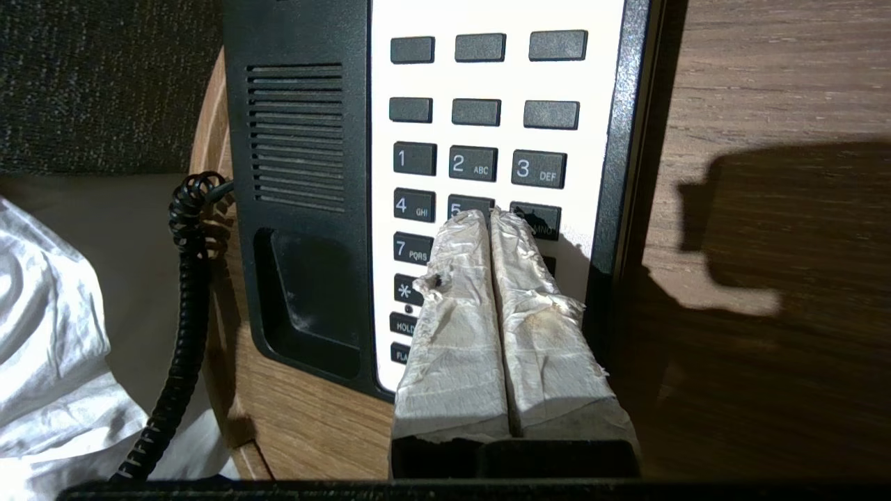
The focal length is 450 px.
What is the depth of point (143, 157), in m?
0.48
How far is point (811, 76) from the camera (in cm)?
13.4
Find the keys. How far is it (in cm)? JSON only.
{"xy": [473, 163], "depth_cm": 13.5}
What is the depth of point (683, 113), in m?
0.15
